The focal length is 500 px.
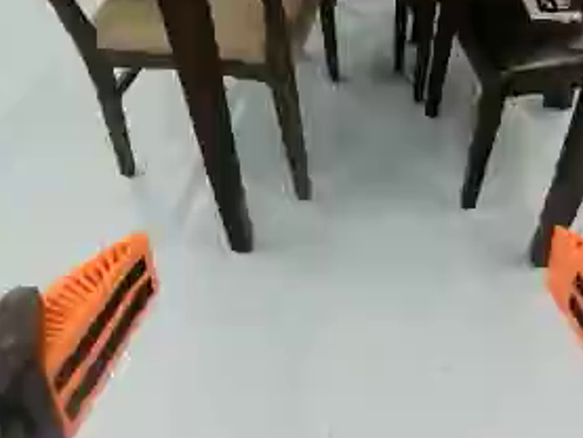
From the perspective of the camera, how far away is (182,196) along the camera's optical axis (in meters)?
1.331

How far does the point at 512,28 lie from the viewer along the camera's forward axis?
3.084ft

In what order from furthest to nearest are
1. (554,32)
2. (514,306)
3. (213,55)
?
(514,306) → (554,32) → (213,55)

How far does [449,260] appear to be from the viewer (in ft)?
3.709

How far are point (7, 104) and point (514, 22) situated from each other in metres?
1.543

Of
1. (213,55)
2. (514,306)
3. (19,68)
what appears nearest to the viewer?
(213,55)

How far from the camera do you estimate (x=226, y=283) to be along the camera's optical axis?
1.153m

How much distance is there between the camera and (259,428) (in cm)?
95.7

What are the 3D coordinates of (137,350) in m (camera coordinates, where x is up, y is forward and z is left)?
(-0.250, 1.078, 0.296)

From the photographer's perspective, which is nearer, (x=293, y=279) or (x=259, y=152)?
(x=293, y=279)

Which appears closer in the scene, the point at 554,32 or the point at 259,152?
the point at 554,32

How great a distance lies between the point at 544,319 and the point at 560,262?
38.38 inches

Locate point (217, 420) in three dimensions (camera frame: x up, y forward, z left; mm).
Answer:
(-349, 975, 125)

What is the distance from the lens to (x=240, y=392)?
39.34 inches

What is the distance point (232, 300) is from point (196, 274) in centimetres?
11.0

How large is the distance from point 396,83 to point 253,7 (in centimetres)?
70.0

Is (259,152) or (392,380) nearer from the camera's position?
(392,380)

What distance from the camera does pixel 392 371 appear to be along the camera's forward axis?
3.249 ft

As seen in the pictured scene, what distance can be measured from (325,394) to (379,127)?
2.533ft

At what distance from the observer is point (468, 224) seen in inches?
46.78

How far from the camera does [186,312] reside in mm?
1118

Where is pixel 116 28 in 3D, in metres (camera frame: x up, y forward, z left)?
(0.414, 1.083, 0.375)

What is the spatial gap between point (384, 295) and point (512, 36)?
0.600 m
